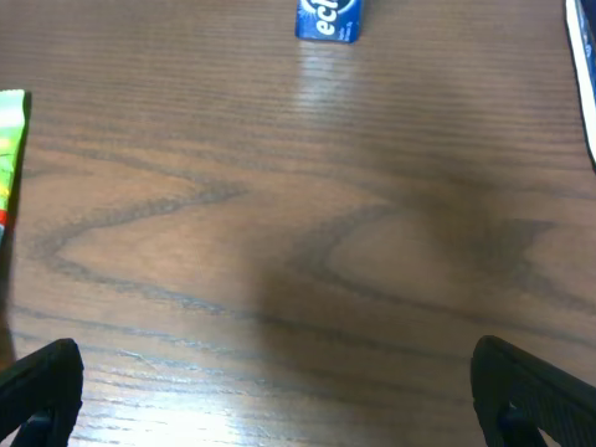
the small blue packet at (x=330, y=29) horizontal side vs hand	Right.
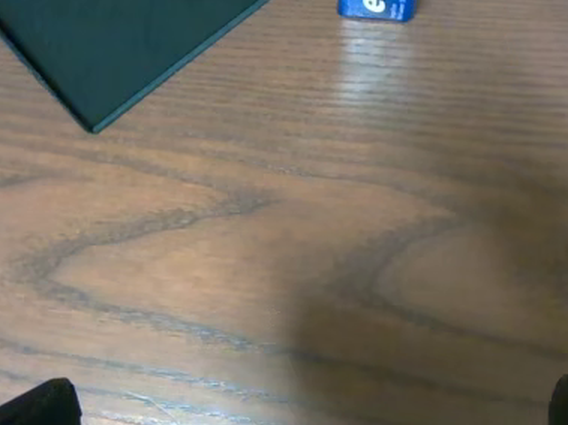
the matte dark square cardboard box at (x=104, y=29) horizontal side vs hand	Left.
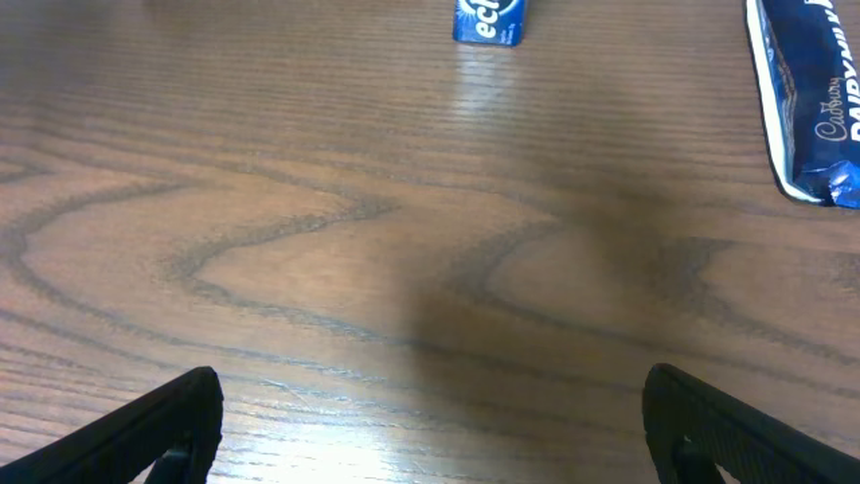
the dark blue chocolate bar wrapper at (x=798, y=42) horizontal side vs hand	Right.
